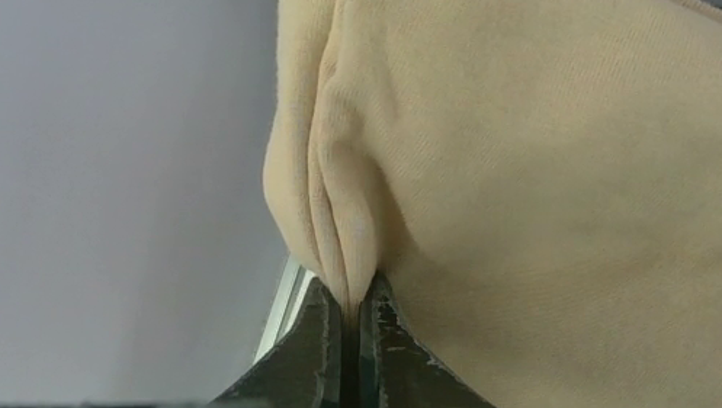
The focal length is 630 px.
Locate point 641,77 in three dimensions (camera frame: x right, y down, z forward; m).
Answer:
(0.065, -0.029, 0.146)

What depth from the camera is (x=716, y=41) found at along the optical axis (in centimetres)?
14.7

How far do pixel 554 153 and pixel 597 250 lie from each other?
0.103 ft

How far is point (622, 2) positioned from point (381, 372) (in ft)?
0.346

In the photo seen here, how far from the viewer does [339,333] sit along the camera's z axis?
106mm

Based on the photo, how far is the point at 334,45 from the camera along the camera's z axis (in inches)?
5.09

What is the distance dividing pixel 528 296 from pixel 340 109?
7.6 cm

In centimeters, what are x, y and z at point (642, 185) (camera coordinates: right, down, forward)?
(7.0, -0.5, 15.7)

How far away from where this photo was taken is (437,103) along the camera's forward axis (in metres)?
0.139

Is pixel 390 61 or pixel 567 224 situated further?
pixel 567 224

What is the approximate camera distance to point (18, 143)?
0.738 feet

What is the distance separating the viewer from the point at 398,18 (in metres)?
0.130

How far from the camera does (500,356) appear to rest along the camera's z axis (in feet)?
0.554

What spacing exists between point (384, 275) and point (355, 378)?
0.213 feet

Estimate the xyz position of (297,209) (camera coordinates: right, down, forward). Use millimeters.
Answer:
(-13, 1, 132)

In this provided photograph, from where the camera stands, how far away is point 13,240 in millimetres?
234

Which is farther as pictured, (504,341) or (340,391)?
(504,341)

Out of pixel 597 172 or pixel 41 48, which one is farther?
pixel 41 48

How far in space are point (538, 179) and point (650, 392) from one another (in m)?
0.068

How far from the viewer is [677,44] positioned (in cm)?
14.6

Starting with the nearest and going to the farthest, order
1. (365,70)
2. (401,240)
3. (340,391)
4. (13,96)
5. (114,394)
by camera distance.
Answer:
(340,391)
(365,70)
(401,240)
(13,96)
(114,394)

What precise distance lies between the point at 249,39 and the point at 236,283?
0.125m

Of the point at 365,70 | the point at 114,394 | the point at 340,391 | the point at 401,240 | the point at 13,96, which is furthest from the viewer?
the point at 114,394
